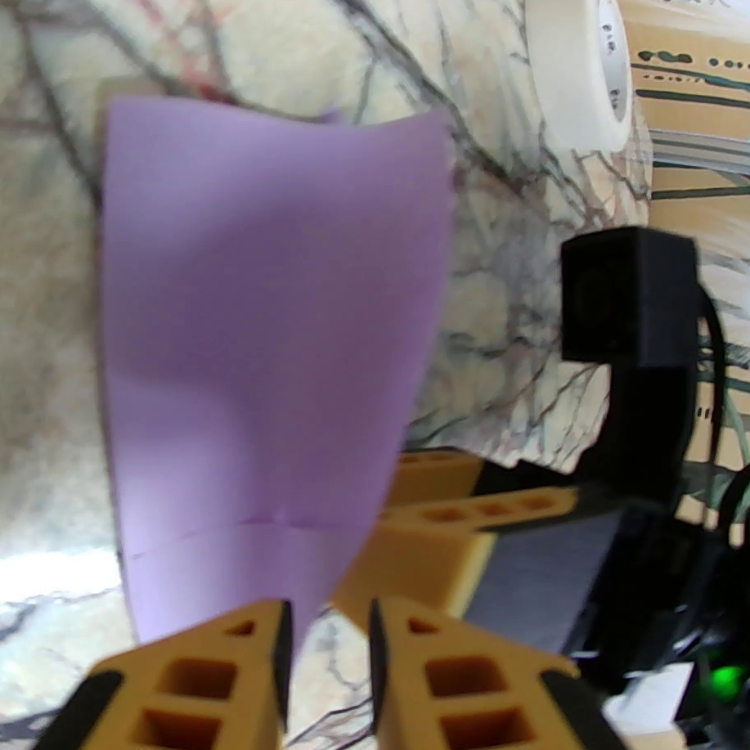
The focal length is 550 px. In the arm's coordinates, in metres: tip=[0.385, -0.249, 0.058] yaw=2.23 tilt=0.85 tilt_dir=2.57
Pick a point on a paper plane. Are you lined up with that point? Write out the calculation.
Paper plane: at (266, 315)
Going straight down, the gripper lands at: (156, 511)
Error right in the image ~ 0.031 m
Error up in the image ~ 0.044 m
Image right, in the arm's axes = (cos(yaw), sin(yaw)) = (cos(2.23), sin(2.23)) = (-0.612, 0.790)
Image up, in the arm's axes = (-sin(yaw), cos(yaw)) = (-0.790, -0.612)
Move = error right * image right + error up * image up = 0.031 * (-0.612, 0.790) + 0.044 * (-0.790, -0.612) = (-0.054, -0.002) m
New position = tip + move = (0.385, -0.249) + (-0.054, -0.002) = (0.331, -0.251) m
Length of the move = sqrt((-0.054)**2 + (-0.002)**2) = 0.054 m
Lined up (within 0.02 m)? 0.054 >= 0.02, so no
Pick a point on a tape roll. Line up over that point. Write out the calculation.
Tape roll: at (582, 56)
Going straight down, the gripper lands at: (156, 511)
Error right in the image ~ 0.210 m
Error up in the image ~ 0.161 m
Image right, in the arm's axes = (cos(yaw), sin(yaw)) = (cos(2.23), sin(2.23)) = (-0.612, 0.790)
Image up, in the arm's axes = (-sin(yaw), cos(yaw)) = (-0.790, -0.612)
Move = error right * image right + error up * image up = 0.210 * (-0.612, 0.790) + 0.161 * (-0.790, -0.612) = (-0.256, 0.067) m
New position = tip + move = (0.385, -0.249) + (-0.256, 0.067) = (0.129, -0.182) m
Length of the move = sqrt((-0.256)**2 + 0.067**2) = 0.265 m
Lined up already (within 0.02 m)? 0.265 >= 0.02, so no
